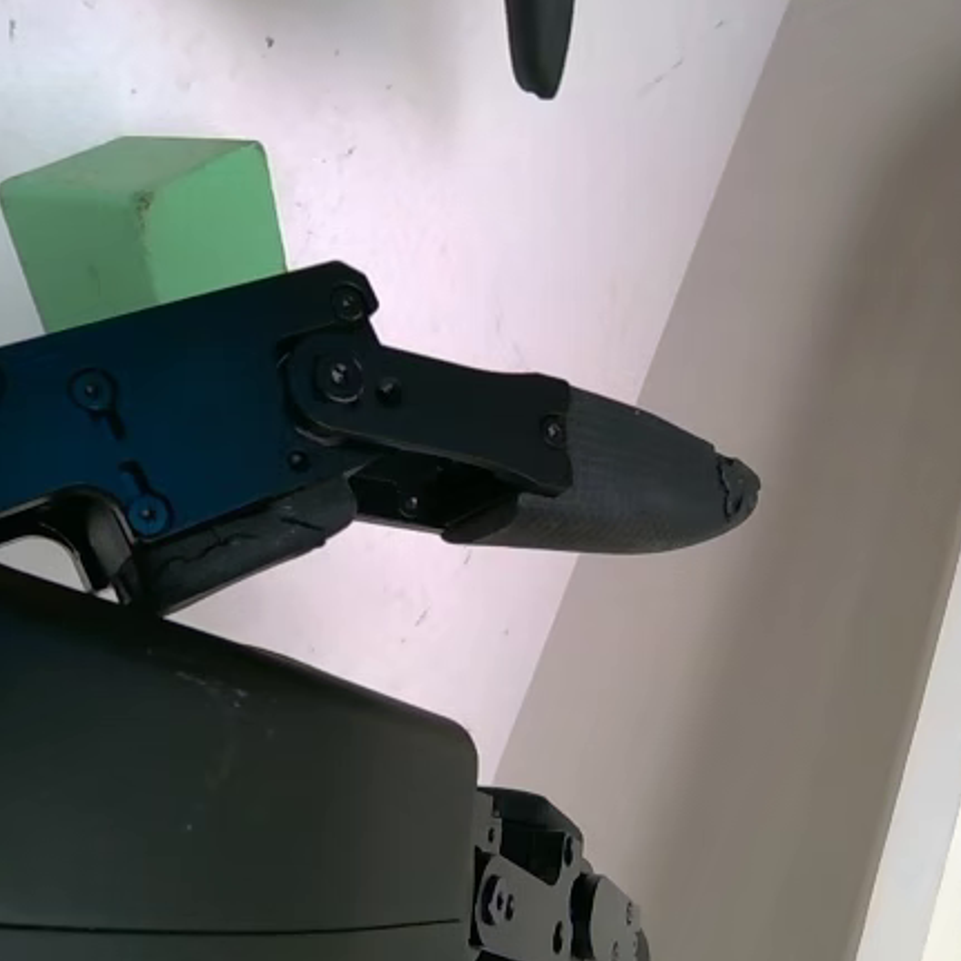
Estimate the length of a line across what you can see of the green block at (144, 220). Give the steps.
Physical size: about 6.7 cm
Endpoints: (17, 253), (270, 188)
Size in pixels = sqrt((270 - 17)^2 + (253 - 188)^2) = 261 px
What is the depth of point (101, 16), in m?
0.230
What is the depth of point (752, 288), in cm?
86.6
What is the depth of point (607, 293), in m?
0.625
